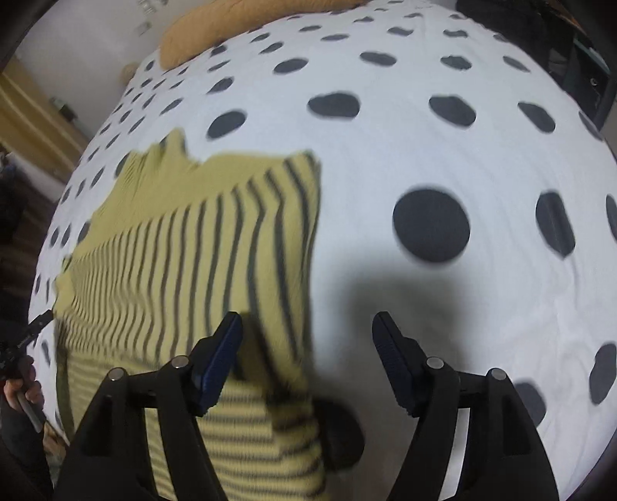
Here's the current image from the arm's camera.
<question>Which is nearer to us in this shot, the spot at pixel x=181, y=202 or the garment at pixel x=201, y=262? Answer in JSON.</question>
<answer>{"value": "garment at pixel x=201, y=262"}</answer>
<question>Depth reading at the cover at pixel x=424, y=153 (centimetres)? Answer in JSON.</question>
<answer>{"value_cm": 18.4}</answer>
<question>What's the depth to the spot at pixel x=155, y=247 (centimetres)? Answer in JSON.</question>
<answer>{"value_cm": 19.9}</answer>
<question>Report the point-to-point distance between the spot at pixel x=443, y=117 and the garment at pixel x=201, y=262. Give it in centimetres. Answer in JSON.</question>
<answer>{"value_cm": 28.5}</answer>
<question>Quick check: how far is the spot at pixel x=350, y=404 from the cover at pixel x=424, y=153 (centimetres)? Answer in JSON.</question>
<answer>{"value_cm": 21.4}</answer>
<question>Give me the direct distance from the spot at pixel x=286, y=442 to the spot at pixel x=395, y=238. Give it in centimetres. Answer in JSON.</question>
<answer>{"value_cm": 16.2}</answer>
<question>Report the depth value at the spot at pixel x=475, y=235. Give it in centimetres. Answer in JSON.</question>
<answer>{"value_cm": 14.7}</answer>
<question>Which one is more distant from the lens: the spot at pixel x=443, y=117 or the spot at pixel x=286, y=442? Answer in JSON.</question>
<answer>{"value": "spot at pixel x=443, y=117"}</answer>
